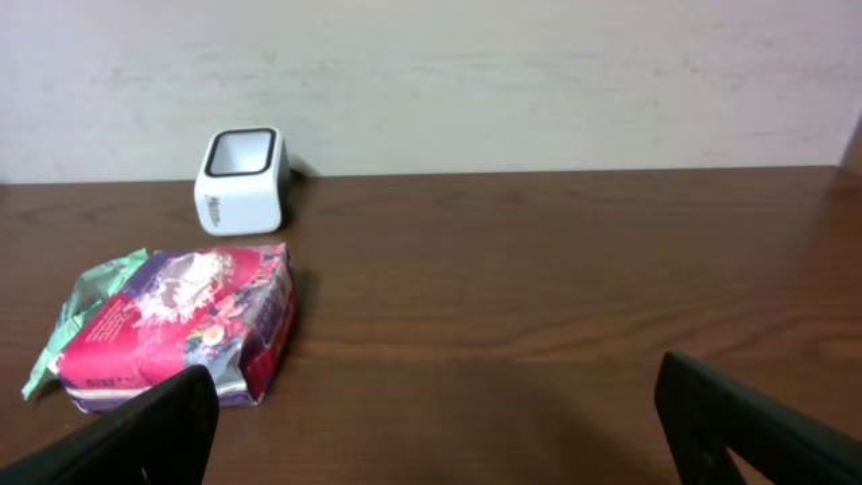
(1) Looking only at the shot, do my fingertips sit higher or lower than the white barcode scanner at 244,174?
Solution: lower
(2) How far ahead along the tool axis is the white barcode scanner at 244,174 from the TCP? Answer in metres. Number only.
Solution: 0.381
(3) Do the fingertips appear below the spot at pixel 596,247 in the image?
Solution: yes
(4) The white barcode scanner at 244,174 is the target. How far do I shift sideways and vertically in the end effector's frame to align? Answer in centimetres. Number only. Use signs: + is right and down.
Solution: (-19.8, 5.8)
